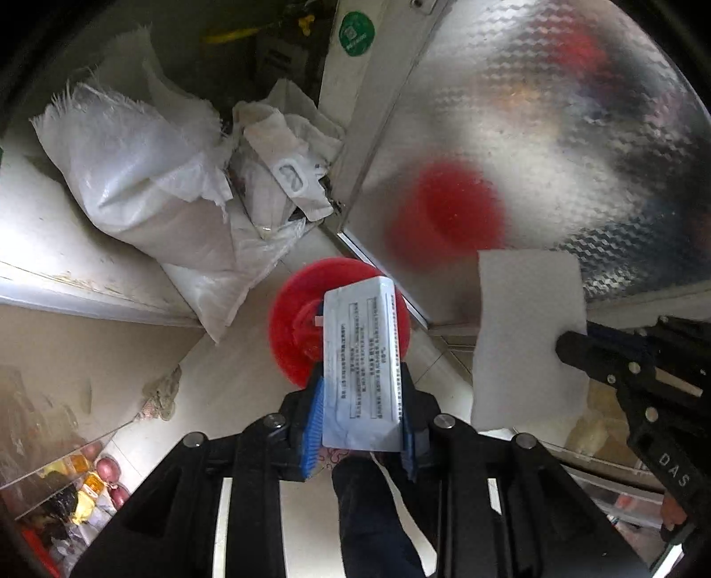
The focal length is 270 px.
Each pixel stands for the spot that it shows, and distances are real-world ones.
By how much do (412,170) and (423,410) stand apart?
29.1 cm

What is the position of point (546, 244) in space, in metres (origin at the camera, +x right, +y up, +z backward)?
(0.186, 0.054, -0.219)

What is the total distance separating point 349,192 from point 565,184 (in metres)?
0.334

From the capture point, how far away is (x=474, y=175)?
0.233 metres

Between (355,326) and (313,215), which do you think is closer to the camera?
(355,326)

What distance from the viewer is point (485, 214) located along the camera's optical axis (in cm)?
26.1

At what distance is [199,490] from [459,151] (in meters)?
0.295

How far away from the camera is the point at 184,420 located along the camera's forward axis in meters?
0.547

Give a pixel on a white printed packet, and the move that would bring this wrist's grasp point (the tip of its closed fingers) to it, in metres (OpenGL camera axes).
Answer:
(362, 351), offset (0.001, 0.016, 0.035)

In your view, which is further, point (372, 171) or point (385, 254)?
point (385, 254)

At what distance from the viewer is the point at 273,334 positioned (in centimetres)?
39.0

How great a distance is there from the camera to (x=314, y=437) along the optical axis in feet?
0.258

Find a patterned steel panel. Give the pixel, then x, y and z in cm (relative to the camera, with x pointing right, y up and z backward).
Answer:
[555, 133], at (14.3, 12.1, -13.2)

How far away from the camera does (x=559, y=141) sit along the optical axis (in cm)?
13.4

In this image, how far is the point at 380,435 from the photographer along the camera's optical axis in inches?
3.21

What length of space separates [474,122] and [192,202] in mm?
304

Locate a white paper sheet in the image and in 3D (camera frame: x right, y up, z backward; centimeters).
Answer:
(528, 329), at (8.3, -1.5, -11.5)

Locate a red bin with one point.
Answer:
[289, 329]

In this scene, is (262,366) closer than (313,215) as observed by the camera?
No

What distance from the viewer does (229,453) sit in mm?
63

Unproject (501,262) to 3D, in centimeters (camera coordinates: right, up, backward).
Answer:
(6.8, 1.7, -11.7)
